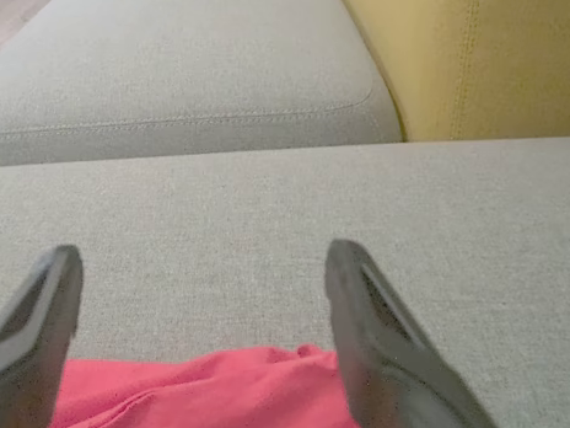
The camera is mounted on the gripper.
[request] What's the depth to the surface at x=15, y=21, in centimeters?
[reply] Depth: 235.9 centimeters.
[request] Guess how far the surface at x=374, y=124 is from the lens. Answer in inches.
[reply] Maybe 26.7 inches.
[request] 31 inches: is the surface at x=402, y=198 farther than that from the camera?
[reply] No
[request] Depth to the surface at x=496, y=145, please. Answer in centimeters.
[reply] It's roughly 49.6 centimeters from the lens.
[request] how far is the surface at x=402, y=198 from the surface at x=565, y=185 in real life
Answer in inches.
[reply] Looks like 4.2 inches.
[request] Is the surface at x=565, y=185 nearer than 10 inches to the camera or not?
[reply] No
